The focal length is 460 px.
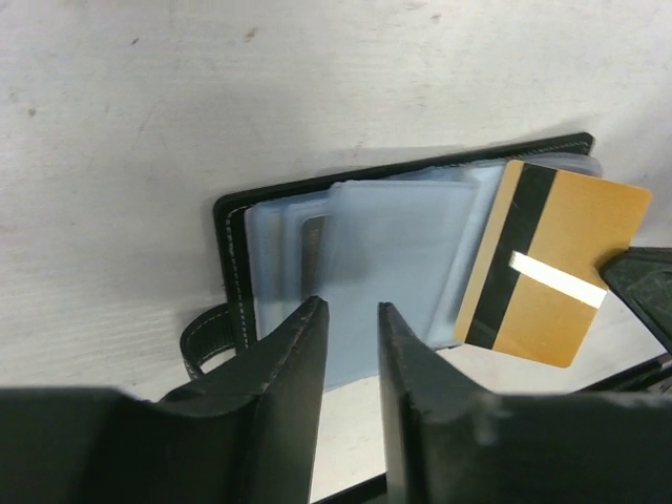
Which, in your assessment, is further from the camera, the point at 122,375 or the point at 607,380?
the point at 607,380

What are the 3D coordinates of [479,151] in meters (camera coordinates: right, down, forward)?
(0.054, -0.037, 0.167)

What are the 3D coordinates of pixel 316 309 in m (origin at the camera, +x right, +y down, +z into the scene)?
(-0.006, 0.017, 0.137)

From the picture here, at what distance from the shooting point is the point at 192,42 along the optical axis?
11.0 cm

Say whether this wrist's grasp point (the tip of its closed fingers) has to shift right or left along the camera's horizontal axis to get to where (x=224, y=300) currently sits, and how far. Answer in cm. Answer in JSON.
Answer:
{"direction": "left", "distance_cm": 4.3}

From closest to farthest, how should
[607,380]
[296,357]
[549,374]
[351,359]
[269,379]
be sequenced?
1. [269,379]
2. [296,357]
3. [351,359]
4. [549,374]
5. [607,380]

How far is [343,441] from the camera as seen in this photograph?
251mm

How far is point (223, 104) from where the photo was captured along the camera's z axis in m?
0.12

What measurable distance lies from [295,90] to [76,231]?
0.229 ft

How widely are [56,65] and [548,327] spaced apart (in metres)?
0.19

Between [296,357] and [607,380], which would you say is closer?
[296,357]

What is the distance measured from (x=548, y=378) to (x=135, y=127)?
0.32m

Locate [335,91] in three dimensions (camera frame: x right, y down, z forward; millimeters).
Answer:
(0, -46, 132)

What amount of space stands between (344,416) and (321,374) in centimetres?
9.5

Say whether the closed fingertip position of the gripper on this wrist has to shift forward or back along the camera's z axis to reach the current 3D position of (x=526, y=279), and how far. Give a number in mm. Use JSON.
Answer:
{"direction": "forward", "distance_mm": 34}

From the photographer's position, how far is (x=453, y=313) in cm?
19.9

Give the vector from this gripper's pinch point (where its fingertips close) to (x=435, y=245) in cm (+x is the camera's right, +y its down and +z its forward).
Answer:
(3.2, -2.1, 1.9)

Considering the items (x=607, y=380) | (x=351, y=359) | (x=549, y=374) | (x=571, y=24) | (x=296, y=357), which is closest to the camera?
(x=296, y=357)

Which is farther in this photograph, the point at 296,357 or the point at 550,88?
the point at 550,88

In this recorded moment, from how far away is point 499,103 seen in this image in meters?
0.16

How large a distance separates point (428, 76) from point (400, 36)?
1.7 centimetres

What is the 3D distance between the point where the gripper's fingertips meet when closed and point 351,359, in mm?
45

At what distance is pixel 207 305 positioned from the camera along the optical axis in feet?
0.52

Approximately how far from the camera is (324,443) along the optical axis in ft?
0.80

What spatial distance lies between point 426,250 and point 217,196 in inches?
3.03

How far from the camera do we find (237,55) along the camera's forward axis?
115 millimetres

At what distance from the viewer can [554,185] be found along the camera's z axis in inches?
6.53
